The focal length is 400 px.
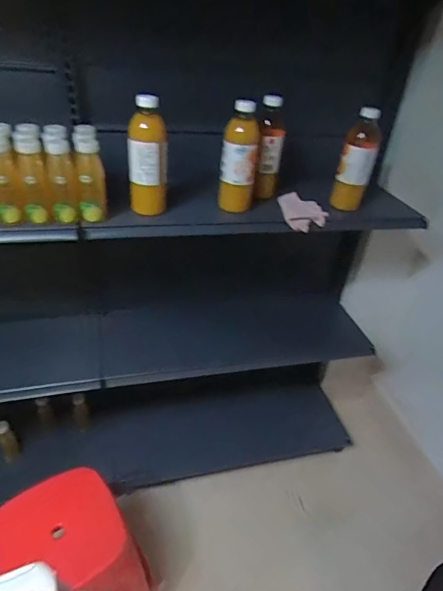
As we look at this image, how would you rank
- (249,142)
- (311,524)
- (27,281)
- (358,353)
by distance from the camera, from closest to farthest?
1. (249,142)
2. (27,281)
3. (358,353)
4. (311,524)

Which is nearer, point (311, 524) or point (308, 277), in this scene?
point (308, 277)

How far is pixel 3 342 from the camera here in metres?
1.263

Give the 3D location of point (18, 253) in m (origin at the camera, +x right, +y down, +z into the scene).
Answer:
(-0.606, -0.124, 1.210)

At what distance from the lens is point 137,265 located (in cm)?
127.4

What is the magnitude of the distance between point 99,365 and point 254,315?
516mm

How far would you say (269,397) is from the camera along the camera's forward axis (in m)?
1.683

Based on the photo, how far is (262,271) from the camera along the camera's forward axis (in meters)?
1.348

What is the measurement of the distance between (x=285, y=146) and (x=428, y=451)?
1394 millimetres

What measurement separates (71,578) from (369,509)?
3.831 ft

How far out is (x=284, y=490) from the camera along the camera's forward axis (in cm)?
164.6

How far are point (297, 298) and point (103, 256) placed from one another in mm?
645

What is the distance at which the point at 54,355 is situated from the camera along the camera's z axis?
4.115 feet

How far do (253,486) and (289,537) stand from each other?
0.233 m

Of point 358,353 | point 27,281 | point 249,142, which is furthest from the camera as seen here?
point 358,353

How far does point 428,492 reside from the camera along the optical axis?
162.9 cm

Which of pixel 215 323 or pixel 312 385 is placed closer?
pixel 215 323

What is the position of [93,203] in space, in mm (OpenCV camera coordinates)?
(-275, -197, 868)

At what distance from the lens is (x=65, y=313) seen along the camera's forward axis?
50.50 inches

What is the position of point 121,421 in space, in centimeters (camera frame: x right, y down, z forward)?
(-37.9, 47.7, 154.0)

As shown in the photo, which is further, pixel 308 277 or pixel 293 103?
pixel 308 277

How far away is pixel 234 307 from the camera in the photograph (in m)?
1.316

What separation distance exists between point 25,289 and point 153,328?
409 mm
